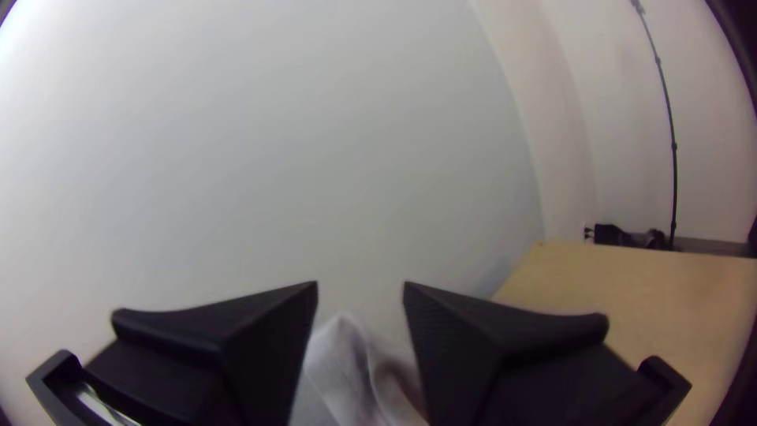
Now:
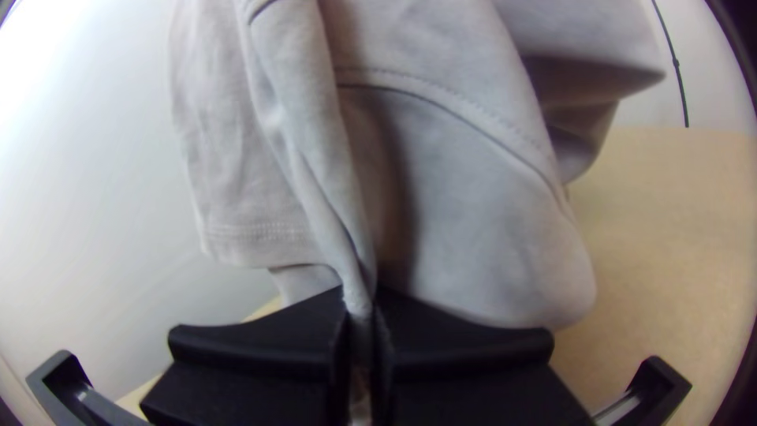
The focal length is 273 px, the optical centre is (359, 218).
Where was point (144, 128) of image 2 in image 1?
[219, 233]
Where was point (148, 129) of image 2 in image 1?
[225, 235]
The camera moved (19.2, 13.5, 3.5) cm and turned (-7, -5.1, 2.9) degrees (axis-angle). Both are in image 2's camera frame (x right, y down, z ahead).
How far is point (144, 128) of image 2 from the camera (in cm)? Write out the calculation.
Same point in image 1: (219, 233)
Lens distortion: too large to triangulate
Estimated depth ≈ 32.8 cm
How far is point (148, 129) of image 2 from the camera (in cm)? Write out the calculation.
Same point in image 1: (225, 235)
Lens distortion: too large to triangulate
Estimated depth ≈ 33.2 cm
